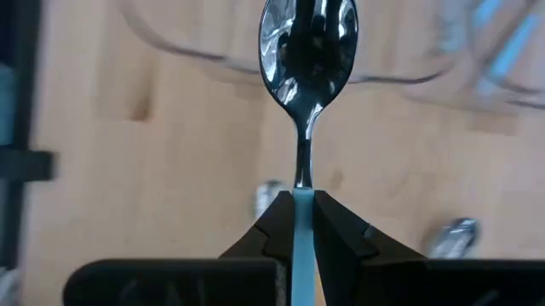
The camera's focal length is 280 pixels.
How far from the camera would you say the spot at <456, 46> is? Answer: 23.7 cm
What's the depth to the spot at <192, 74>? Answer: 23.0 cm
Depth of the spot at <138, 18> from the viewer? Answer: 22.4 cm
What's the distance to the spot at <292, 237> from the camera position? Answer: 6.8 cm
